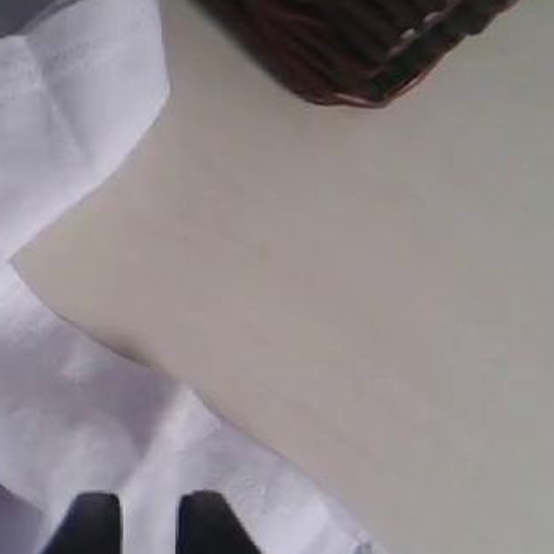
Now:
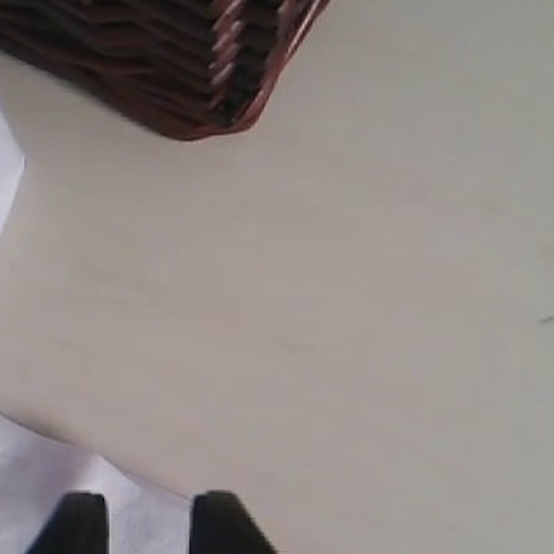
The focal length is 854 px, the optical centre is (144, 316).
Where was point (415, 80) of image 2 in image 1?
[543, 101]
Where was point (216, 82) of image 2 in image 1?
[391, 53]
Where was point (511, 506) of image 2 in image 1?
[540, 525]
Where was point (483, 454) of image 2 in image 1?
[526, 471]
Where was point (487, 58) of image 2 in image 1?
out of view
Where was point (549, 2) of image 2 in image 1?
out of view
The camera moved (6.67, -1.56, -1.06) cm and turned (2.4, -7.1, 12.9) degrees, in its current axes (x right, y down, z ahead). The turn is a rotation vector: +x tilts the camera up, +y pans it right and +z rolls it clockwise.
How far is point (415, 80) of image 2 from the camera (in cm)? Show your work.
Same point in image 1: (543, 101)
Lens distortion: small
Without the rotation = (543, 101) rotated by (-2.4, 7.1, -12.9) degrees = (615, 26)
Shift in x = 615 - 415 = 200 px
Pixels from centre = 615 - 144 = 471 px
Depth = (focal length * move right - pixels from centre * move ahead) / shift = (854 * 6.67 - 471 * (-1.06)) / 200 = (5696.18 - (-499.26)) / 200 = 6195.44 / 200 = 31.0 cm
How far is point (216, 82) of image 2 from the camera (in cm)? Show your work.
Same point in image 1: (391, 53)
Lens distortion: small
Without the rotation = (391, 53) rotated by (-2.4, 7.1, -12.9) degrees = (441, 20)
Shift in x = 441 - 216 = 225 px
Pixels from centre = 441 - 144 = 297 px
Depth = (focal length * move right - pixels from centre * move ahead) / shift = (854 * 6.67 - 297 * (-1.06)) / 225 = (5696.18 - (-314.82)) / 225 = 6011 / 225 = 26.7 cm
